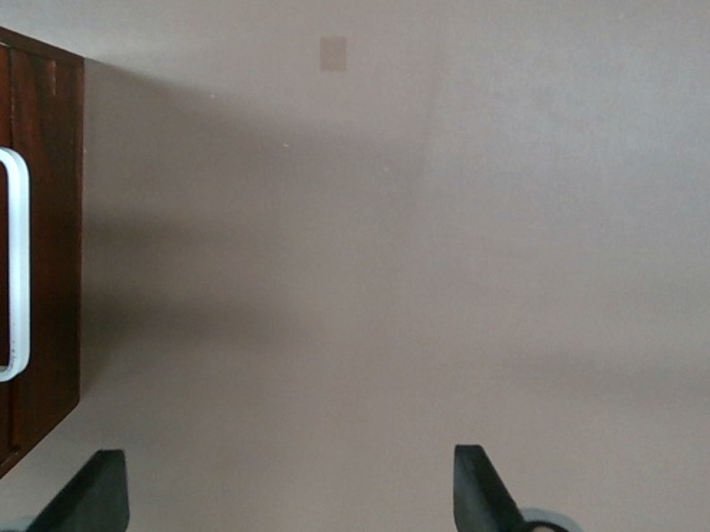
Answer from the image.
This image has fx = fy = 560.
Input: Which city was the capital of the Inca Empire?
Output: The capital of the Inca Empire was Cusco, in what is now Peru.
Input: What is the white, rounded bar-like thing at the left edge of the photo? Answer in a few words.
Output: A white handle
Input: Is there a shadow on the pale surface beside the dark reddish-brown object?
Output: Yes, a soft shadow falls on the pale surface next to it.
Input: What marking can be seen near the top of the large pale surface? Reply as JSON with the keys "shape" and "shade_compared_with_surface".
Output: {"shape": "small rectangle", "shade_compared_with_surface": "slightly darker"}
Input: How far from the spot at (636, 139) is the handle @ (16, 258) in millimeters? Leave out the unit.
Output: 518
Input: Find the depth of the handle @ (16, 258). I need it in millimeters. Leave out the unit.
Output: 381
